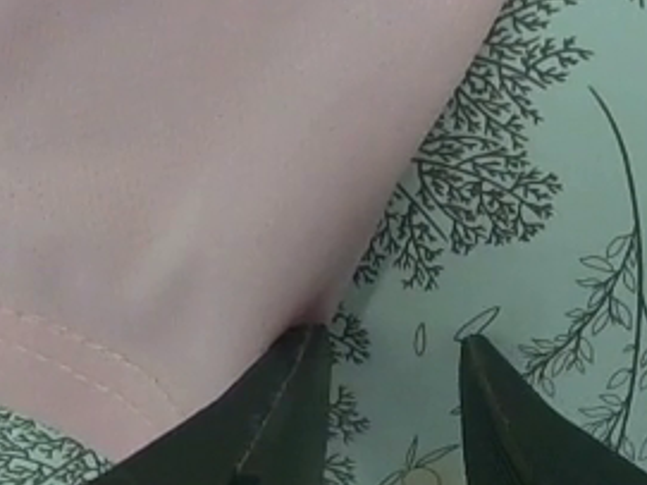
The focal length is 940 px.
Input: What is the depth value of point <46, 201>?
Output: about 15.2 centimeters
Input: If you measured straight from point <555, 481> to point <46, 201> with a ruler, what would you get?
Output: about 9.8 centimeters
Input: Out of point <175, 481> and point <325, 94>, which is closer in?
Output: point <175, 481>
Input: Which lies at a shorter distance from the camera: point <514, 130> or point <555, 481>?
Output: point <555, 481>
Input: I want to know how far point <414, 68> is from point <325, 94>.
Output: about 1.3 centimeters
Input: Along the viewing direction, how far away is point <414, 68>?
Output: about 13.1 centimeters
